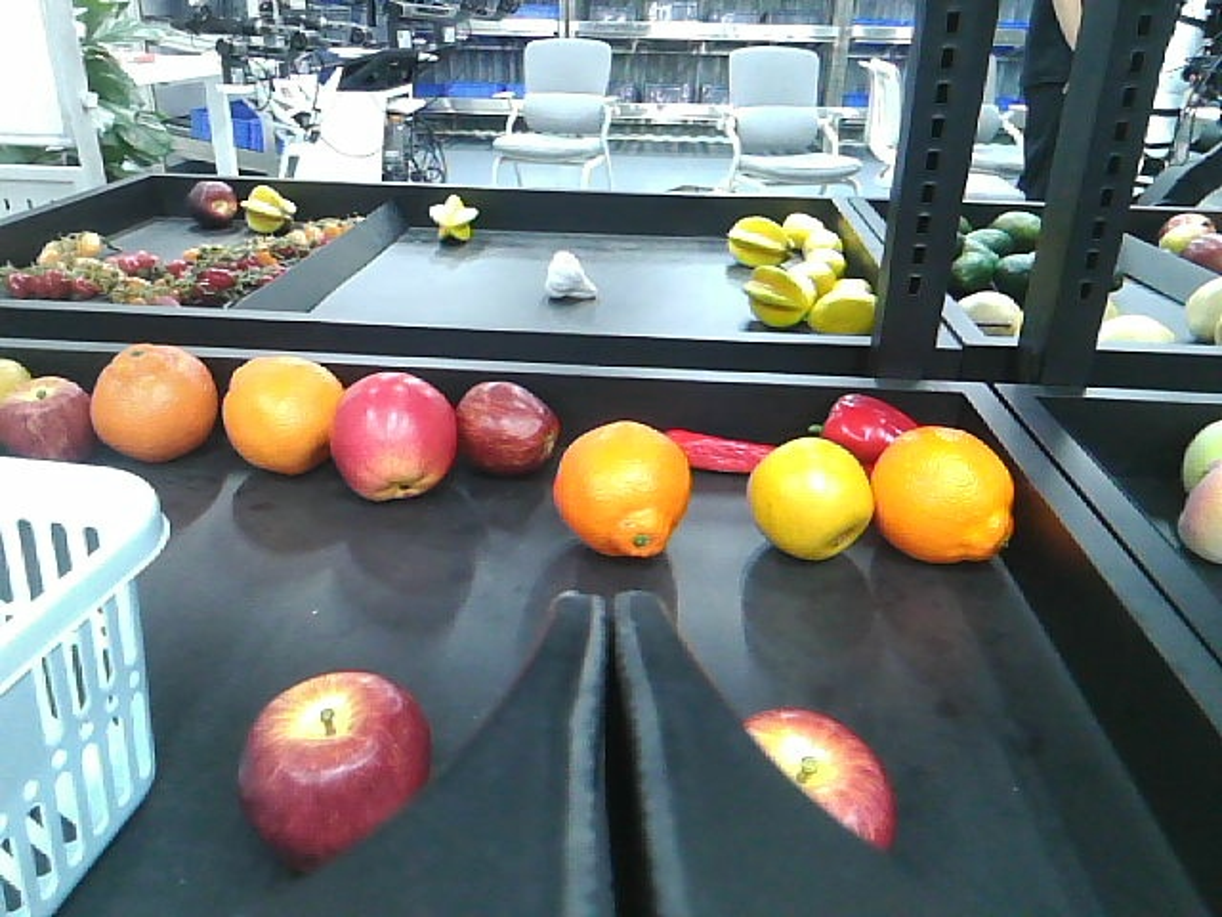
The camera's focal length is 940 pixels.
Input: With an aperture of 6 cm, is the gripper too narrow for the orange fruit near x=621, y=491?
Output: yes
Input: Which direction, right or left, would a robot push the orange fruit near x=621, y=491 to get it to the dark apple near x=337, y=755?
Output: left
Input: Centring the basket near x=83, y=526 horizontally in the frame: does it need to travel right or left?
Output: right
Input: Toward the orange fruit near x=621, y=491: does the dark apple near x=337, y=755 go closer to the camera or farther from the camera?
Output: farther
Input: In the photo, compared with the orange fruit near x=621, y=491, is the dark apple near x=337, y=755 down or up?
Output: down
